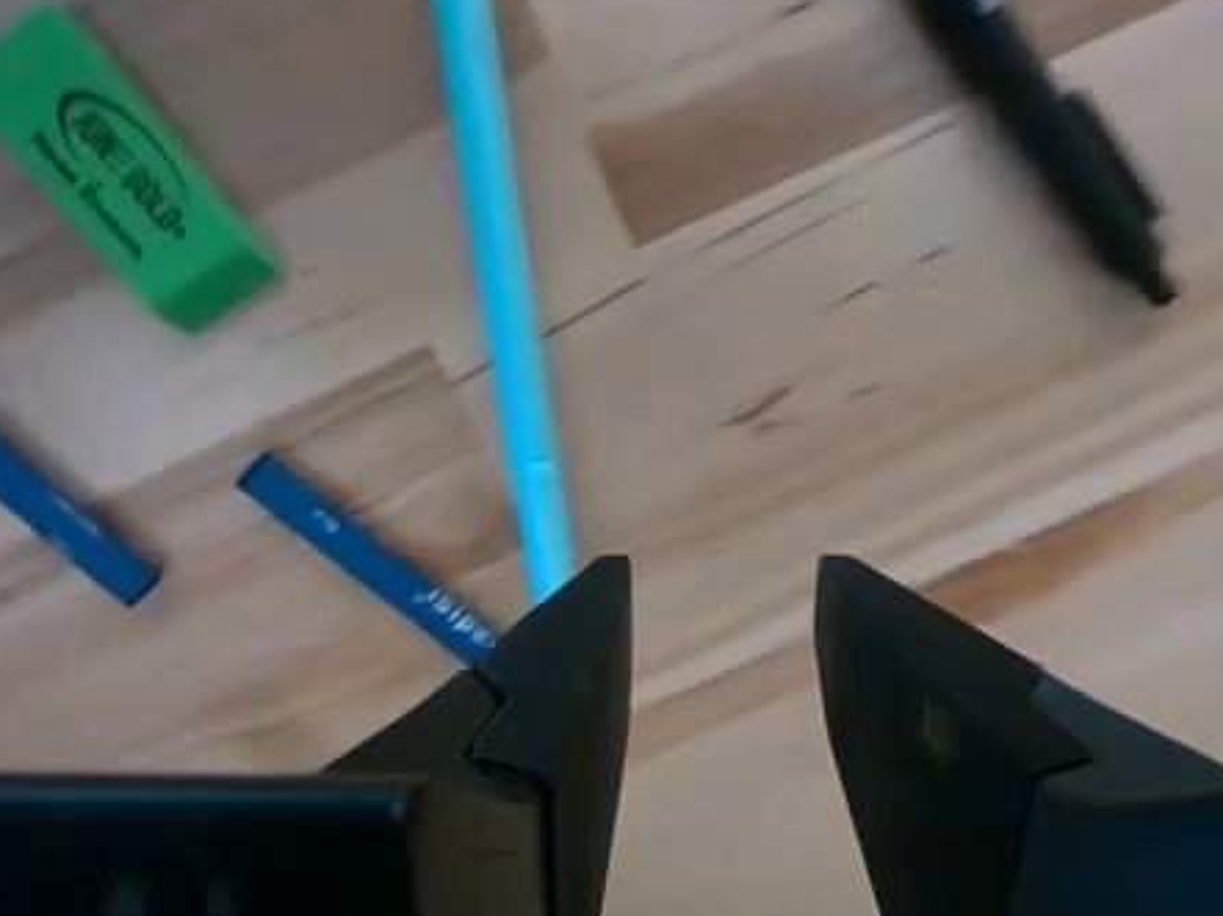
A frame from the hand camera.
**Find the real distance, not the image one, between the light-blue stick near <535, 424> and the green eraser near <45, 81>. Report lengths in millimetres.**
91 mm.

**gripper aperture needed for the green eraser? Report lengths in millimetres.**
21 mm.

